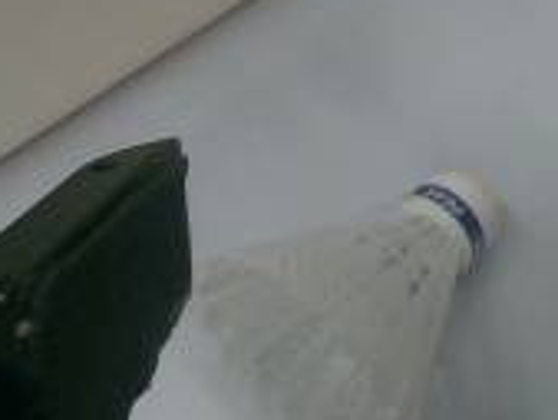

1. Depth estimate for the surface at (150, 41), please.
23.5 cm
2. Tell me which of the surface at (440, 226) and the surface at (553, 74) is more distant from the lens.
The surface at (553, 74)
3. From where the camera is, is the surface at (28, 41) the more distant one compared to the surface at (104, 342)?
Yes
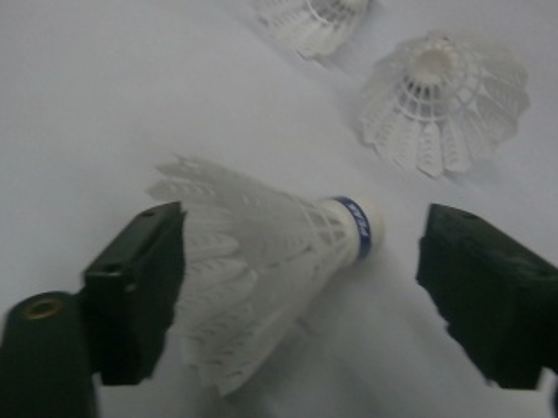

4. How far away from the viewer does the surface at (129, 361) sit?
6.6 cm
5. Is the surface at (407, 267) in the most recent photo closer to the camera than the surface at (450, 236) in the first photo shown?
Yes
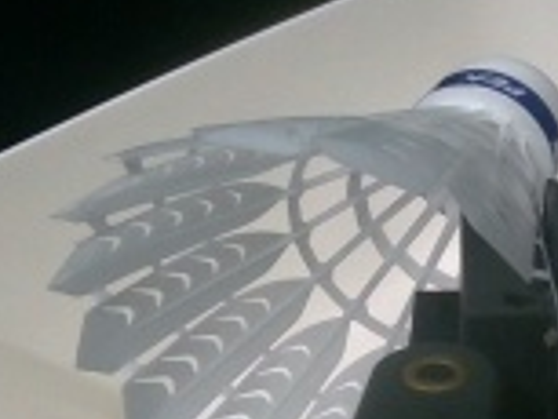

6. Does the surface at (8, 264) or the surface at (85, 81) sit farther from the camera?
The surface at (85, 81)
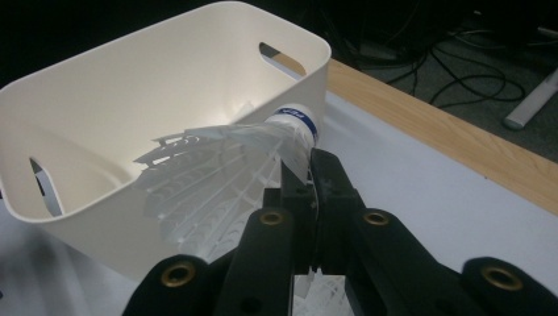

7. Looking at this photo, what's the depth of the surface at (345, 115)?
40.7 cm
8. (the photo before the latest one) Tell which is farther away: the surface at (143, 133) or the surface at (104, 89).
The surface at (104, 89)
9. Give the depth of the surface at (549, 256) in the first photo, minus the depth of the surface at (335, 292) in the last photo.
-5.4 cm
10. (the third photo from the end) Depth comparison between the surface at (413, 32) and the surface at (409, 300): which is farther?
The surface at (413, 32)
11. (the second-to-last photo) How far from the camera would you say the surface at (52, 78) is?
129.0 cm
